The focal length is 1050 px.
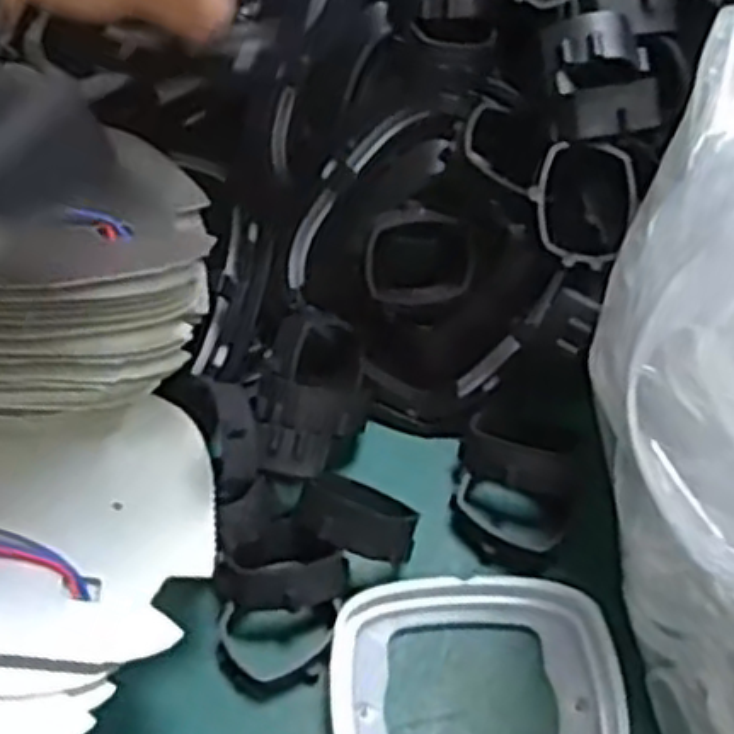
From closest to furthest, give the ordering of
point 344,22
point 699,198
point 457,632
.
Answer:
point 699,198, point 457,632, point 344,22

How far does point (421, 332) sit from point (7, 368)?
0.178 m

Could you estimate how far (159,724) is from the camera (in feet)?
1.306

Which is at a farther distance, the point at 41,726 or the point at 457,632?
the point at 457,632

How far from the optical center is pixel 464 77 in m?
0.422

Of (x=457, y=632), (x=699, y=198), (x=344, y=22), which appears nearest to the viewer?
(x=699, y=198)

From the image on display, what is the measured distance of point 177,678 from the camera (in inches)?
15.90

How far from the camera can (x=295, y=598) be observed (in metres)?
0.403

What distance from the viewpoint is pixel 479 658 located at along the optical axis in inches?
16.52

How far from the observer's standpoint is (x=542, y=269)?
0.442 meters

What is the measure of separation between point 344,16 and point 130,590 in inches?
10.71

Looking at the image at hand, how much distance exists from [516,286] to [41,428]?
0.201 meters

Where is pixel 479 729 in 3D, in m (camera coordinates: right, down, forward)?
(0.042, 0.136, 0.404)

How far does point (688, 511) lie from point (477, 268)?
0.172 metres

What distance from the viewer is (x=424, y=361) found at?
1.501 feet

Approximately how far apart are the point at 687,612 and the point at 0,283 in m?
0.262

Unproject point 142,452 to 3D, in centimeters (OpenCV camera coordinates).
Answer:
(-8.4, 3.2, 38.8)

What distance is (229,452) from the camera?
1.334 ft

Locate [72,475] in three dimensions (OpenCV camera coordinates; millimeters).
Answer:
(-105, 39, 370)

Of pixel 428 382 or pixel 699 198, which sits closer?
pixel 699 198

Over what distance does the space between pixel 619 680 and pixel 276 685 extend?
127 millimetres

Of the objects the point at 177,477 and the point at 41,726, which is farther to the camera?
the point at 177,477

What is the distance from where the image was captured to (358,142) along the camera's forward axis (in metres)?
0.451
